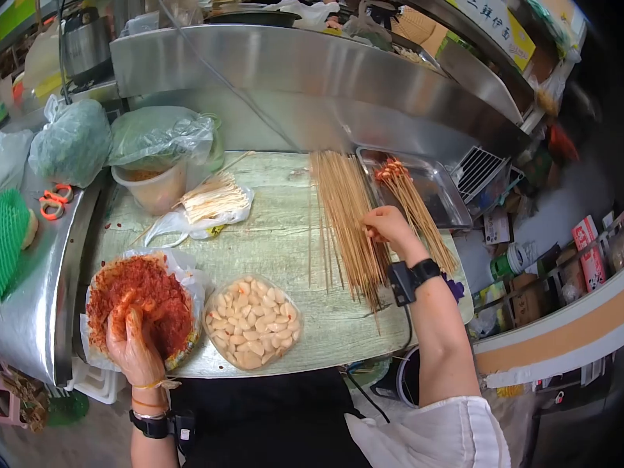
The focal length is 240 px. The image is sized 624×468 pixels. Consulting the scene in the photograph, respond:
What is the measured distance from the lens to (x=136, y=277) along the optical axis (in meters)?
0.328

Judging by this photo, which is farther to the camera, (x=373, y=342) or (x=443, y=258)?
(x=443, y=258)

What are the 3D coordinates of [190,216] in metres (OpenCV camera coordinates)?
(-0.241, -0.034, 0.436)

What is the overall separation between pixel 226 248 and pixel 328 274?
21.6 cm

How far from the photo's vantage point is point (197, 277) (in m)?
0.347

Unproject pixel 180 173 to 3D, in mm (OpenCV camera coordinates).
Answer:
(-250, -117, 401)

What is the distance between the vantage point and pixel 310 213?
1.835 feet

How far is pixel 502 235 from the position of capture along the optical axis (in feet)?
6.342

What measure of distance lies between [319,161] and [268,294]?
420 millimetres

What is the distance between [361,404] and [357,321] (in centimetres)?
61.7

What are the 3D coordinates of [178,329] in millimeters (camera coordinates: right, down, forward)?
(-223, 165, 339)

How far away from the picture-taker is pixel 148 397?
209 mm

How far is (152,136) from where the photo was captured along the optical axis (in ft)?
1.032

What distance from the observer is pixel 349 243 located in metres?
0.537

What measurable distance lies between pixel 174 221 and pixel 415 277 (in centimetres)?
47.2

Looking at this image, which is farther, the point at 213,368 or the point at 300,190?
the point at 300,190

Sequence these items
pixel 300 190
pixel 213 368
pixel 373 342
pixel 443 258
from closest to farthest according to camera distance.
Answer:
pixel 213 368 < pixel 373 342 < pixel 443 258 < pixel 300 190

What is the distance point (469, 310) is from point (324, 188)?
537mm

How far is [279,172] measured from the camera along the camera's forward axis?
601mm

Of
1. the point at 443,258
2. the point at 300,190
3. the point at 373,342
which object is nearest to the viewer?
the point at 373,342

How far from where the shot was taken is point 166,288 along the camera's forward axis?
0.346 meters

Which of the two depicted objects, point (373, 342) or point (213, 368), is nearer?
point (213, 368)

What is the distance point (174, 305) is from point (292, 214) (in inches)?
12.59
